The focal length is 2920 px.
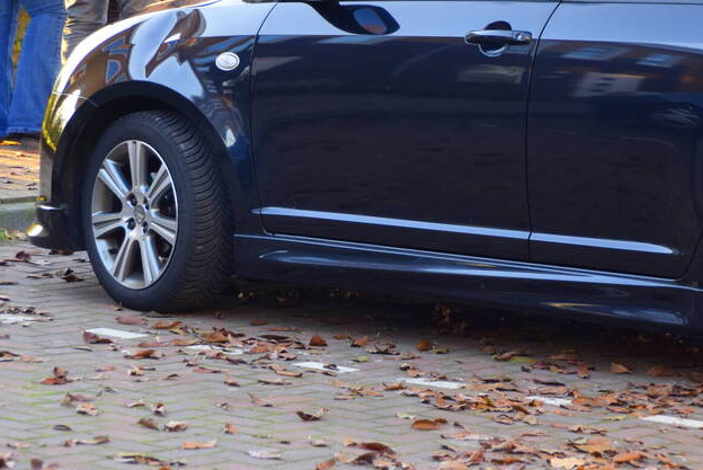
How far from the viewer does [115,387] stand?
29.5 ft

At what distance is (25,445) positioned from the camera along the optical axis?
7849mm

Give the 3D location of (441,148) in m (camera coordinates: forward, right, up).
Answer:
(9.65, 0.30, 0.29)

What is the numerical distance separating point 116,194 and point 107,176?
0.08 metres

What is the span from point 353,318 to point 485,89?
1724 mm

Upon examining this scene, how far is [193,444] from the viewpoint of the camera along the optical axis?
26.2ft

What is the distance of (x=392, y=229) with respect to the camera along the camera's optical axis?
994cm

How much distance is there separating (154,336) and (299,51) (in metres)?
1.12

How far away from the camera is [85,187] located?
11.0 meters

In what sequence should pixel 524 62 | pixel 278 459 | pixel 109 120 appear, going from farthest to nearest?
pixel 109 120
pixel 524 62
pixel 278 459

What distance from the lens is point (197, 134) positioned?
34.7 feet

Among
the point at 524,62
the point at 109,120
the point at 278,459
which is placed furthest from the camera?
the point at 109,120

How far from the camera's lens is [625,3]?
9286 millimetres

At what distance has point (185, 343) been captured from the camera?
396 inches

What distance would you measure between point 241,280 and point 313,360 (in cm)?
186

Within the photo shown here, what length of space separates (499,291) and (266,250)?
1118 millimetres

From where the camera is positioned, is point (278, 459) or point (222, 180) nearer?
point (278, 459)

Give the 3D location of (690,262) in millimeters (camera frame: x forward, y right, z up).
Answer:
(9115, 1057, -84)

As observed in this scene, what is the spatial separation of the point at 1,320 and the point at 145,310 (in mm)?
583

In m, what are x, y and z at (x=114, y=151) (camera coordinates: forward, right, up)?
(10.81, -0.88, 0.31)

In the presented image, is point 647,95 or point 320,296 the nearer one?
point 647,95

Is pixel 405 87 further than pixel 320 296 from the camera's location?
No

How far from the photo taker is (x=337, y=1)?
400 inches
